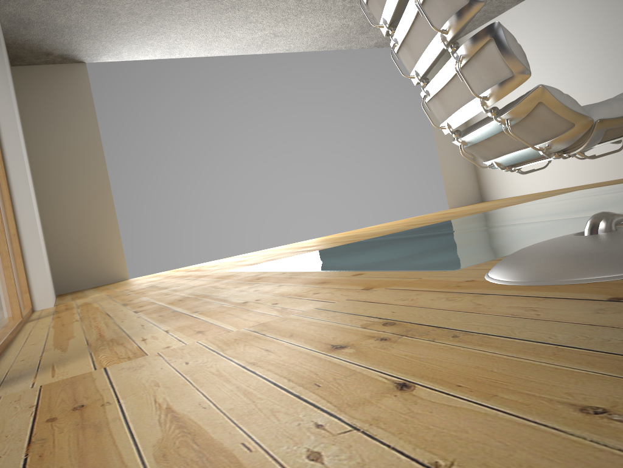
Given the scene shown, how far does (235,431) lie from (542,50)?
7.25 meters

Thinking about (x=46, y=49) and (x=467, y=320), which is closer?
(x=467, y=320)

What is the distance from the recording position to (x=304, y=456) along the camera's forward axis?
528 mm

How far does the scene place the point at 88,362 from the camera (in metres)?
1.29

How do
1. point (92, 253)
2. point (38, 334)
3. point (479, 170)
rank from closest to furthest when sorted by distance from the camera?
point (38, 334), point (92, 253), point (479, 170)

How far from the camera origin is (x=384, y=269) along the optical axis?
1.98 metres

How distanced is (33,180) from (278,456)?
5.65 m

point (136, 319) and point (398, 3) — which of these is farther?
point (136, 319)

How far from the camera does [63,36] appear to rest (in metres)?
5.20

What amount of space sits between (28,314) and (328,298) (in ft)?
8.05

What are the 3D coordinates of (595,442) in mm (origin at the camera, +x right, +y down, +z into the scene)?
(233, 184, 443)

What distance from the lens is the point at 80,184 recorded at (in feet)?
19.2

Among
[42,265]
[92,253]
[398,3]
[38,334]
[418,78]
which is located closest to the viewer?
[398,3]

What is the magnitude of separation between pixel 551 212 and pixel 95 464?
3004mm

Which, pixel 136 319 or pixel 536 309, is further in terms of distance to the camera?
pixel 136 319

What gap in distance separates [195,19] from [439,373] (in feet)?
17.7

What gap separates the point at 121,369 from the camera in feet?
3.70

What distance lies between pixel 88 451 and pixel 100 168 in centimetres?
573

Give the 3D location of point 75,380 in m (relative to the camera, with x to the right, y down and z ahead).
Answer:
(-0.49, 0.33, 1.11)

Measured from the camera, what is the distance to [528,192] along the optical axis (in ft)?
24.2

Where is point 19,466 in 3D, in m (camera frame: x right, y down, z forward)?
(-0.36, 0.31, 0.66)

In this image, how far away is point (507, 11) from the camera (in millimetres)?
7161

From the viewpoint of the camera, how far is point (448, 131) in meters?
1.44
